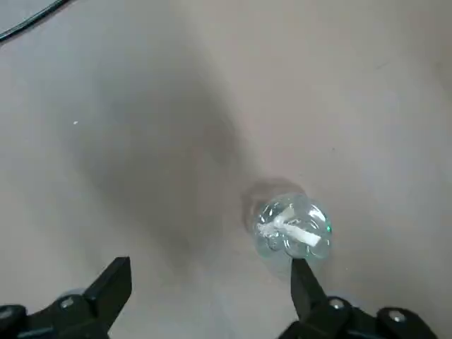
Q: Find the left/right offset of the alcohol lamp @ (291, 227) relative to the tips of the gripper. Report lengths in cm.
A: Roughly 7.5 cm right for the alcohol lamp @ (291, 227).
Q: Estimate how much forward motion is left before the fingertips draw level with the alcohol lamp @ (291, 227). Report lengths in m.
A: It's 0.140 m.
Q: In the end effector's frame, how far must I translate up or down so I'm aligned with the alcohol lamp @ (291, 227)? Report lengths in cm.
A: The up/down move of the end effector in its own frame that lines it up with the alcohol lamp @ (291, 227) is 2.6 cm down.
